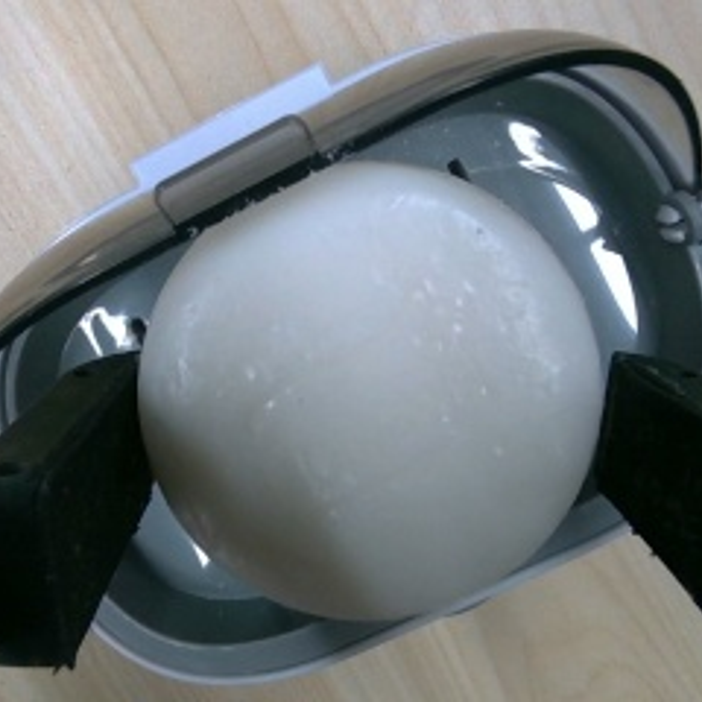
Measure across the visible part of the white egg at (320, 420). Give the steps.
Physical span ≈ 5.8 cm
Edge pixels: (166, 498), (577, 293)
Apparent span = √((577 - 166)² + (498 - 293)²) = 459 px
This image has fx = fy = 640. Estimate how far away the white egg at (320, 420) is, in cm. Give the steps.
Distance = focal length · physical span / apparent span = 640 · 5.8 / 459 = 8.1 cm
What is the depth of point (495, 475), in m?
0.077
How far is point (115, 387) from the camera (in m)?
0.084
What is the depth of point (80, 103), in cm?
14.2
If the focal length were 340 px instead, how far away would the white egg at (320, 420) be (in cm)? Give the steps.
Distance = focal length · physical span / apparent span = 340 · 5.8 / 459 = 4.3 cm
